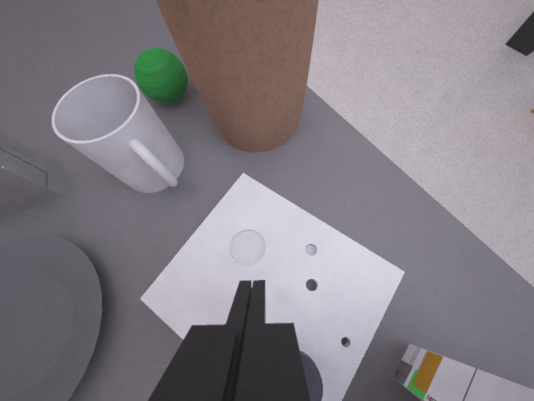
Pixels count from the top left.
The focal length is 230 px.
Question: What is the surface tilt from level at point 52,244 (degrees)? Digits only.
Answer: 22

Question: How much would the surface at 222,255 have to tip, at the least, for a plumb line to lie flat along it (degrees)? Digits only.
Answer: 90

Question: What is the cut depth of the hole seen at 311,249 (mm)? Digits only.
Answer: 9

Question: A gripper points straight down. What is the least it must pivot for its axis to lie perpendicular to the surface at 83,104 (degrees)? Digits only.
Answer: 90

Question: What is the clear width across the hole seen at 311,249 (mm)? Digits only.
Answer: 12

